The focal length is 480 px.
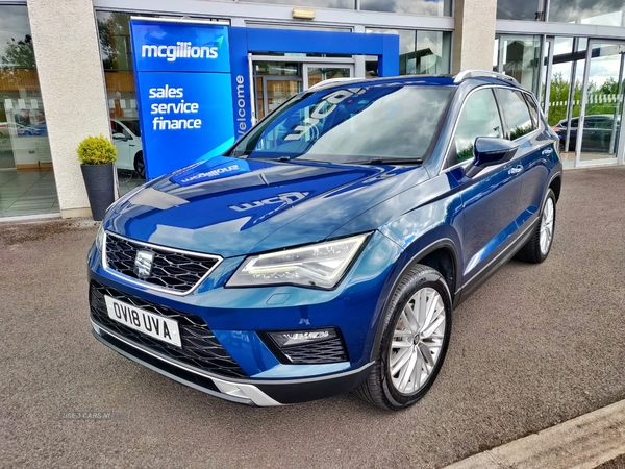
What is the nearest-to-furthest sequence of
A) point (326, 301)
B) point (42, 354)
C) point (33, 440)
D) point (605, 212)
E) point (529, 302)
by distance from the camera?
point (326, 301)
point (33, 440)
point (42, 354)
point (529, 302)
point (605, 212)

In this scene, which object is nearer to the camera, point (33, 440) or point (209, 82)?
point (33, 440)

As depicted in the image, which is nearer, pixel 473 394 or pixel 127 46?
pixel 473 394

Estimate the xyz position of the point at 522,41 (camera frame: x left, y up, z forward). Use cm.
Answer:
(-448, 412, 1020)

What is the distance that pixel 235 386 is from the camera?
1.90 meters

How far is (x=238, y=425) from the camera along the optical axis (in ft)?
7.69

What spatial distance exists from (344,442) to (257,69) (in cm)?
729

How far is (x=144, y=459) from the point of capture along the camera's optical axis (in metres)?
2.13

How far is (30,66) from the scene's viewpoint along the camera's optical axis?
271 inches

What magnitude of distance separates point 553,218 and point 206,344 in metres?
3.98

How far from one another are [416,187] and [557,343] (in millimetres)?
1593

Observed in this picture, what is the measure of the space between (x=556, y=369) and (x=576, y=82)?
10183 mm

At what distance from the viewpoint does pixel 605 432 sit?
224cm

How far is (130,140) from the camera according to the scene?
7703mm

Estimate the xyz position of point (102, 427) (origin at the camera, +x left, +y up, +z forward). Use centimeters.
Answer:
(103, -95, 234)

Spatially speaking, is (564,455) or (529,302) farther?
(529,302)

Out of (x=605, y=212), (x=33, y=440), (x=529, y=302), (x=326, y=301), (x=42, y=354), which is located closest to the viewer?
(x=326, y=301)

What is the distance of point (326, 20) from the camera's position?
8289 millimetres

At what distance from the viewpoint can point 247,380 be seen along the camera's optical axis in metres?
1.89

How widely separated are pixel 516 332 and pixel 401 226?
1.61 meters

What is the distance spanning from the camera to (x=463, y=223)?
105 inches

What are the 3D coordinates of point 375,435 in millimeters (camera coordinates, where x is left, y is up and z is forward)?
(-297, -946, 2256)

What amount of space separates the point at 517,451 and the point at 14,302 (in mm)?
3783
